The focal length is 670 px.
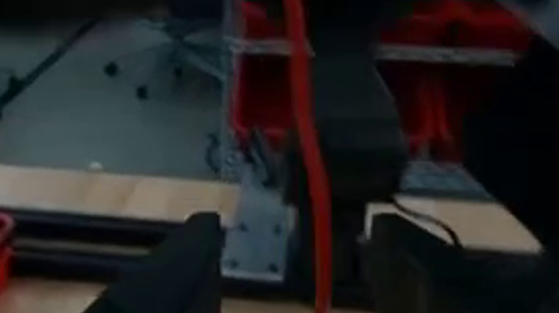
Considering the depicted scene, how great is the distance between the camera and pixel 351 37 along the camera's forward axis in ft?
0.403

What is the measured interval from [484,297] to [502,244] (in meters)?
0.542

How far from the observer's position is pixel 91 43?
359.0cm

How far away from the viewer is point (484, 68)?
187.8cm

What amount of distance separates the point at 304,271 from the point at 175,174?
1828 millimetres

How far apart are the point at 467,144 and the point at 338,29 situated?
0.032m

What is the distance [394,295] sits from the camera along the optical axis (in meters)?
0.094

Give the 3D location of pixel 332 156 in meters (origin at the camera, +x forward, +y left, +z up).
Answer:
(0.450, -0.035, 0.000)

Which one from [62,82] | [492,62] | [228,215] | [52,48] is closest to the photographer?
[228,215]

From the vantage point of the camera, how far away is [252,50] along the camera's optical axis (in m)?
1.798

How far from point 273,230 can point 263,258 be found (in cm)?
4.1

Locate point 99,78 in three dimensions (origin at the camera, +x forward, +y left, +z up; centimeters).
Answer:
(315.0, 87.7, 37.8)

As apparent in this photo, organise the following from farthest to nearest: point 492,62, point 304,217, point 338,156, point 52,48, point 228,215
point 52,48 > point 492,62 > point 228,215 > point 304,217 > point 338,156

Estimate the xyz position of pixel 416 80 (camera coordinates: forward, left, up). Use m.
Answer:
(1.942, -0.393, 0.221)

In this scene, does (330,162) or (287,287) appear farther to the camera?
(287,287)

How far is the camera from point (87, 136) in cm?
255.3

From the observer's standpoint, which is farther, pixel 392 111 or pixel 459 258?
pixel 392 111

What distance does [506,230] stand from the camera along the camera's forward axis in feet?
2.016

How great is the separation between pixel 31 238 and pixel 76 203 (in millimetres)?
82

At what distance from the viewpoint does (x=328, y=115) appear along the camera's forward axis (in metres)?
0.459

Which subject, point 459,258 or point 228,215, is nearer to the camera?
point 459,258

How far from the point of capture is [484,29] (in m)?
1.761

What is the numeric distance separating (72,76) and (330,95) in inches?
114.78
